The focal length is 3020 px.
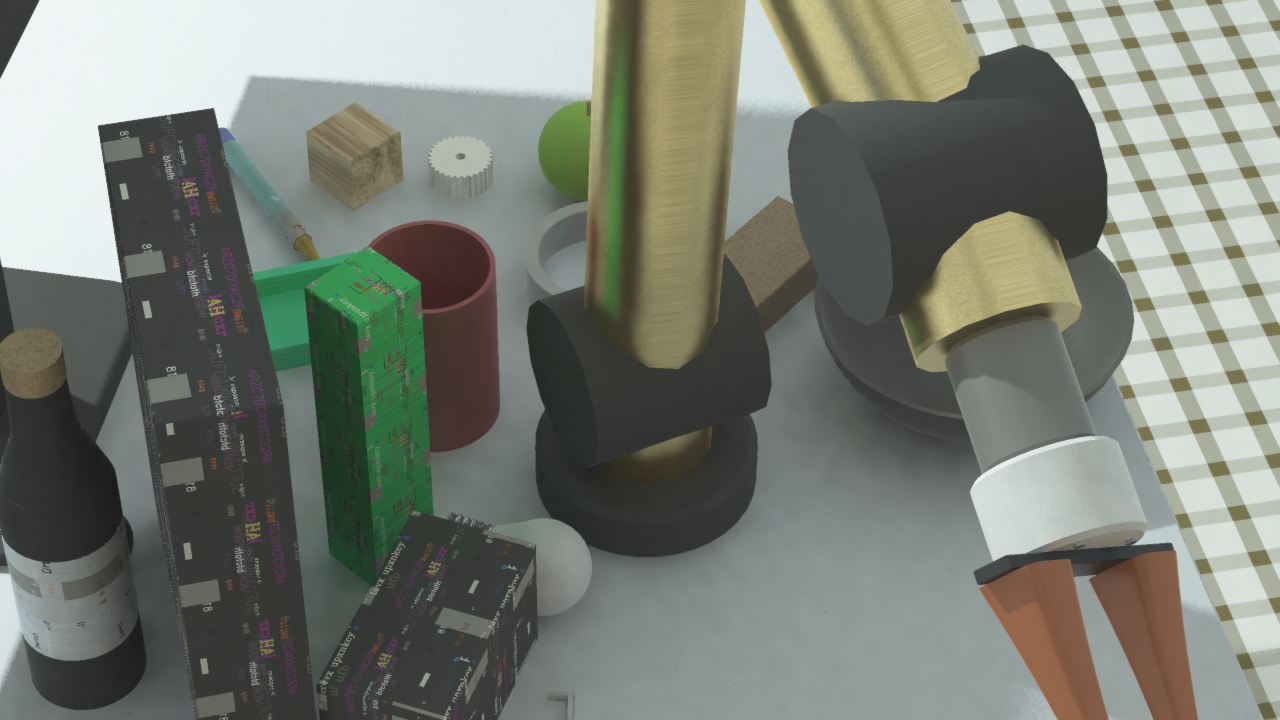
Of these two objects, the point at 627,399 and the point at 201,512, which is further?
the point at 627,399

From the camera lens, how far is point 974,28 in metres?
3.36

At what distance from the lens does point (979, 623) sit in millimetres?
1599

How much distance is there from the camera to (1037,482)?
1.19 metres

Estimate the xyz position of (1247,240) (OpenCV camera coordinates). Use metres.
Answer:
(0.628, -0.124, 3.119)

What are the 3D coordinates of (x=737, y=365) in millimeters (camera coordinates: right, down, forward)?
(51, 3, 1573)

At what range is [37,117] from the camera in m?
1.88

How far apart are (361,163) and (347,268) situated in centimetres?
31.6

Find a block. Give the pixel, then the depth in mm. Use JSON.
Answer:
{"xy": [355, 156], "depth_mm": 1800}

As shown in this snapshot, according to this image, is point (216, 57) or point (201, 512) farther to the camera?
point (216, 57)

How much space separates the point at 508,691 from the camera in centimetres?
155.7

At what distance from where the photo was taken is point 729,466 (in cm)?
163.1

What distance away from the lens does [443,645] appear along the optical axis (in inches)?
58.52

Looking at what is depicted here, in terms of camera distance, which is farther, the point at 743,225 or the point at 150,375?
the point at 743,225

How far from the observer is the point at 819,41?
123.6cm

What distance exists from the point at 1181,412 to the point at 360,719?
161.5 centimetres

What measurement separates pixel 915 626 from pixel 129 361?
48.0 centimetres

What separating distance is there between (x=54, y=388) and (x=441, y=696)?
238 mm
